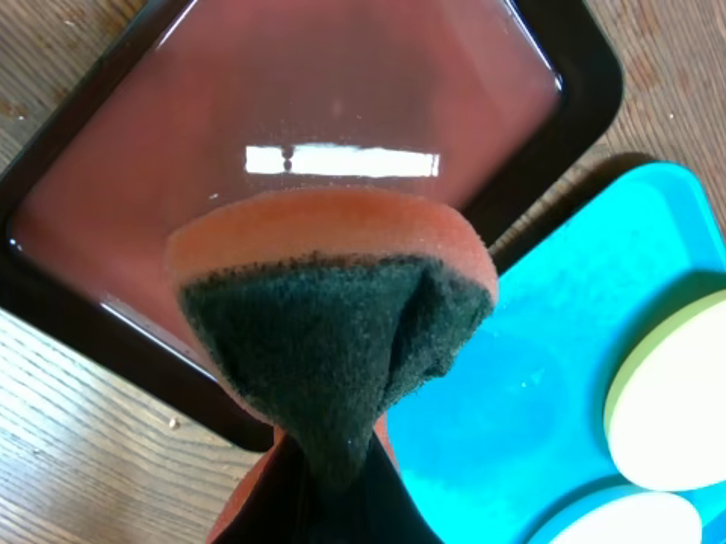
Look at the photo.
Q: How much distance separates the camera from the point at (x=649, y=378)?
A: around 37.8 cm
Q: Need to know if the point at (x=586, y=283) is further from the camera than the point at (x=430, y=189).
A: yes
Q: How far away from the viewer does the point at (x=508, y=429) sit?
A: around 36.8 cm
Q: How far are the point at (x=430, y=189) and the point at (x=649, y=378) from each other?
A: around 23.8 cm
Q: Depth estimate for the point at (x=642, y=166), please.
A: around 30.0 cm
